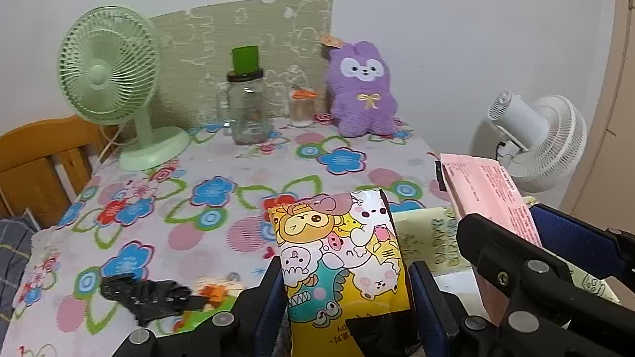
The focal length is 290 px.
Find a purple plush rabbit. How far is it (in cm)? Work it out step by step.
Pixel: (363, 90)
Opposite edges: (331, 94), (390, 87)
Apparent size = √((390 − 331)² + (94 − 87)²) = 59 px
Physical size ≈ 12.3 cm
Depth = focal length × physical size / apparent size = 290 × 12.3 / 59 = 60.5 cm
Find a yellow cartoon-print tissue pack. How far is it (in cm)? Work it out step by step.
Pixel: (344, 275)
Opposite edges: (286, 292), (408, 274)
Apparent size = √((408 − 286)² + (292 − 274)²) = 123 px
Physical size ≈ 4.4 cm
Depth = focal length × physical size / apparent size = 290 × 4.4 / 123 = 10.4 cm
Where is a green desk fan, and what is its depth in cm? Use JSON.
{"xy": [111, 85], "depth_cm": 33.6}
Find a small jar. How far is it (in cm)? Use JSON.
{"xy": [302, 107], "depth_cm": 58.8}
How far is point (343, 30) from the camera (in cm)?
59.1
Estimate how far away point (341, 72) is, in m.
0.562
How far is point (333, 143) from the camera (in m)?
0.554
